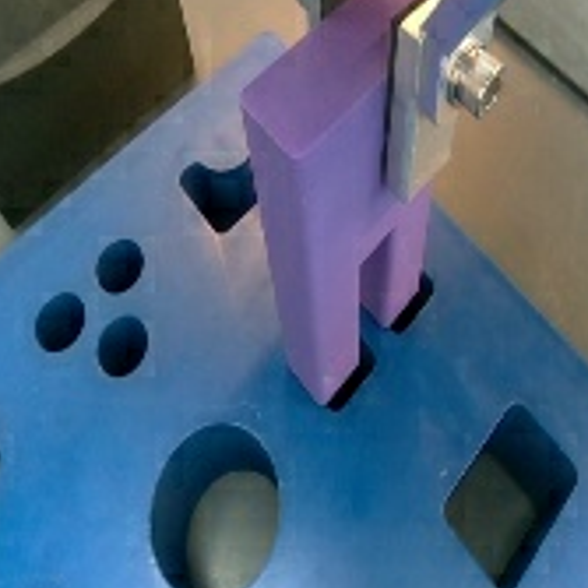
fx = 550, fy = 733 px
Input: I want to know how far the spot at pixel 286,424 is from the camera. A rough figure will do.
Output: About 8 in from the camera.
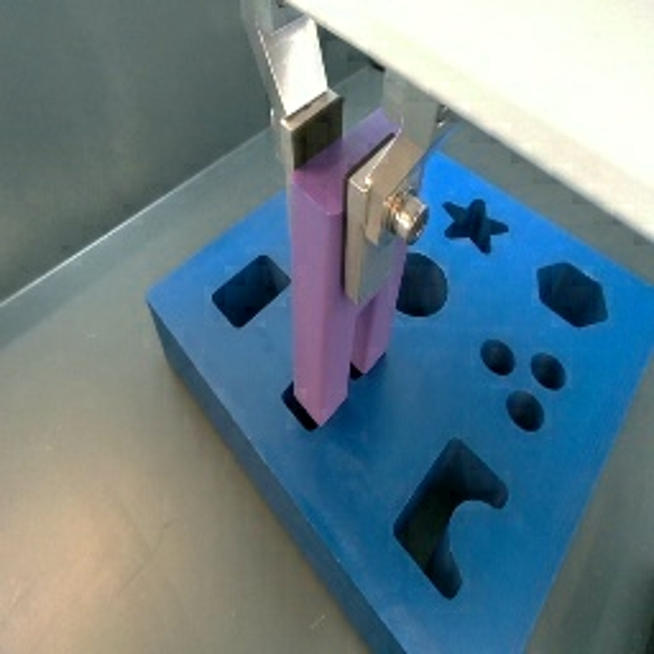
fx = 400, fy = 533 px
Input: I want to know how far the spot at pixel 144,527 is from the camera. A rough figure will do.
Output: About 9 in from the camera.
